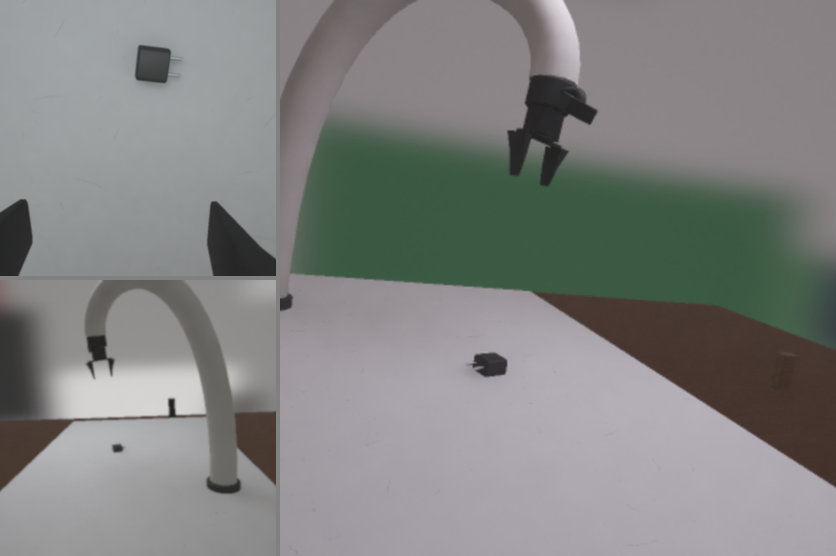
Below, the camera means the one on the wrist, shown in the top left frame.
> Give me the fingertip distance to the plug. Roughly is fine.
265 millimetres
